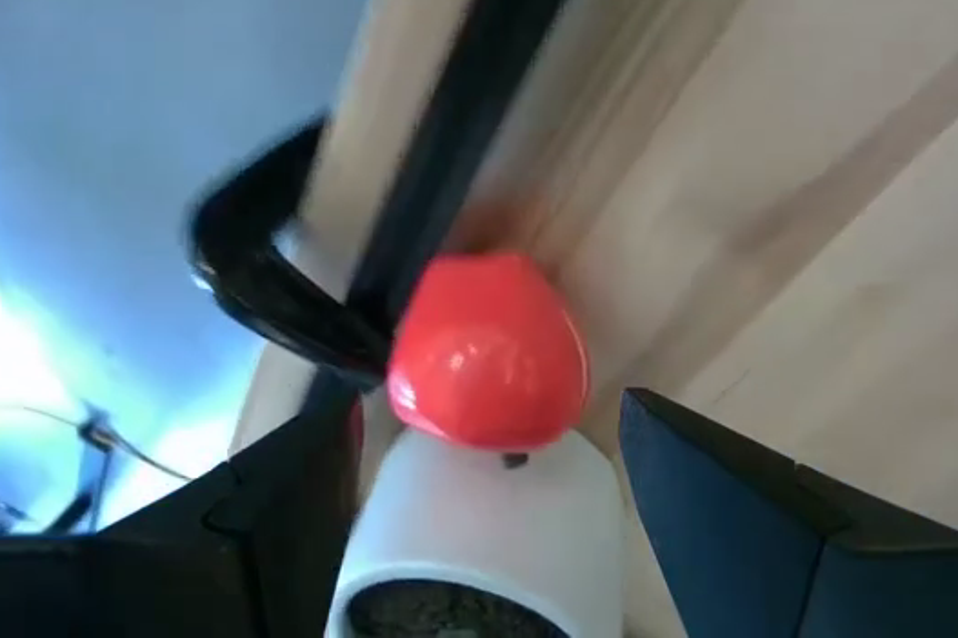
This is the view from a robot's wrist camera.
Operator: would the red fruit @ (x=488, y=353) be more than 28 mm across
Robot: Yes.
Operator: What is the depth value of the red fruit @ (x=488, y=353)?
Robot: Roughly 155 mm.
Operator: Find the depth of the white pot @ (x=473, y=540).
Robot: Roughly 171 mm.
